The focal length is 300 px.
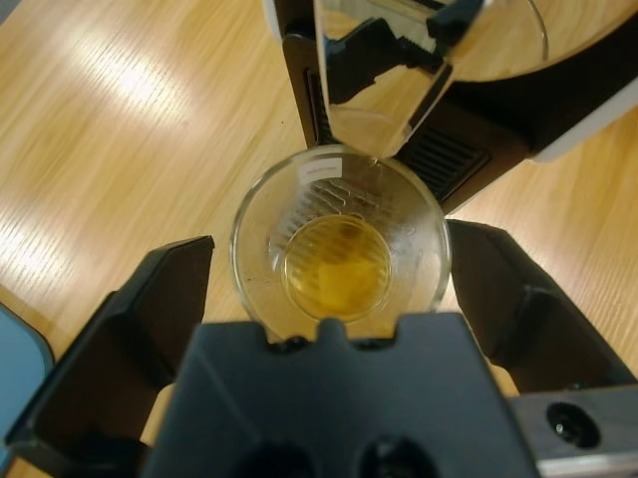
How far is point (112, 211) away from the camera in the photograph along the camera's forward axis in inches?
8.25

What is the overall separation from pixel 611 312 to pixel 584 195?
8.1 centimetres

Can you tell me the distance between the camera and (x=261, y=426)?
0.140 feet

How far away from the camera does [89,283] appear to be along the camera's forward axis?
0.20 metres

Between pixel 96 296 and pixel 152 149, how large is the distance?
0.362ft

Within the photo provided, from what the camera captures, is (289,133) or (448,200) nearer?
(448,200)

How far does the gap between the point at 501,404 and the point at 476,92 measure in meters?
0.08

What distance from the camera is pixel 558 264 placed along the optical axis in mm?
199

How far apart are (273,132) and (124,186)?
11.4 cm

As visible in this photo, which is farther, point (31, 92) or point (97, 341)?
point (31, 92)

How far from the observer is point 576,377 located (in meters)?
0.06

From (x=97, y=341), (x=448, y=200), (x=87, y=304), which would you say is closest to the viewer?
(x=97, y=341)

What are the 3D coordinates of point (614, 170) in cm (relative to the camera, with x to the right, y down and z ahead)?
(20.8, -6.3, 20.8)

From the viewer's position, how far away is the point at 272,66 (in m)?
0.23

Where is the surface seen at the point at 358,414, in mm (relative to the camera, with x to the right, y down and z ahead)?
(5, 23, 43)

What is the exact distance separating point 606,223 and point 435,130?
193 mm

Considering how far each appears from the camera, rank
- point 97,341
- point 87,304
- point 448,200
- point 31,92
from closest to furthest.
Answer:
point 97,341 → point 448,200 → point 87,304 → point 31,92

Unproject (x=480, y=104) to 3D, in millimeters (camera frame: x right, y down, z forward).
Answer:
(43, -42, 81)

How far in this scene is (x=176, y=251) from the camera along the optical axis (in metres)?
0.09

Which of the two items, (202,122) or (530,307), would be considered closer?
(530,307)

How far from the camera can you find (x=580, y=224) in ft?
0.67

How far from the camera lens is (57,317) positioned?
0.652ft

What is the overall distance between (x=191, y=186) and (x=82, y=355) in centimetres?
17.2
